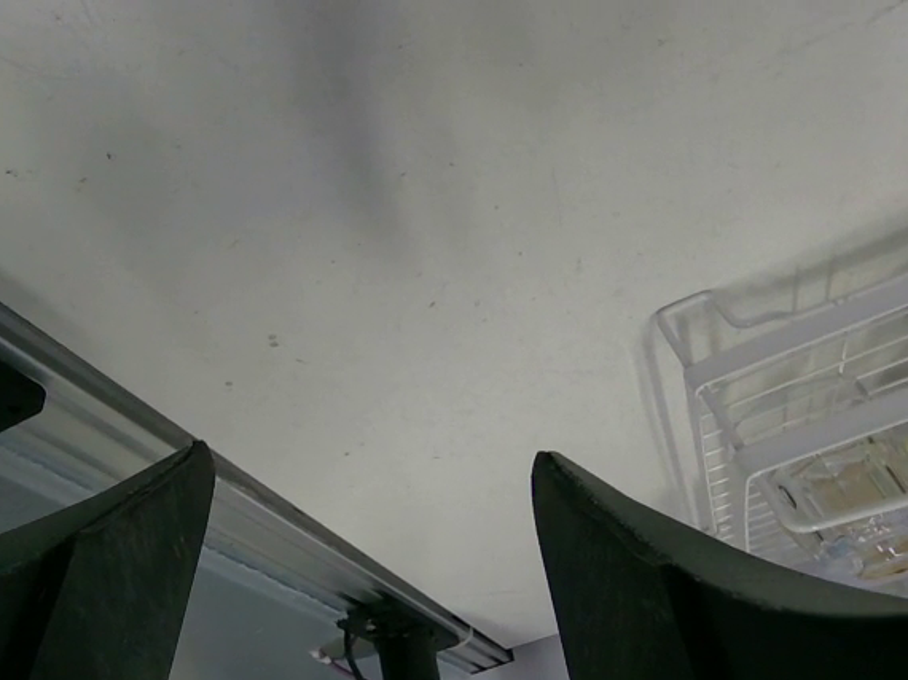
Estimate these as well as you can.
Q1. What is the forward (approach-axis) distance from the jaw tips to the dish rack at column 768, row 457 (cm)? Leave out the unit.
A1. 7.9

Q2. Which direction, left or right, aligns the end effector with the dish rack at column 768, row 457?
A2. right

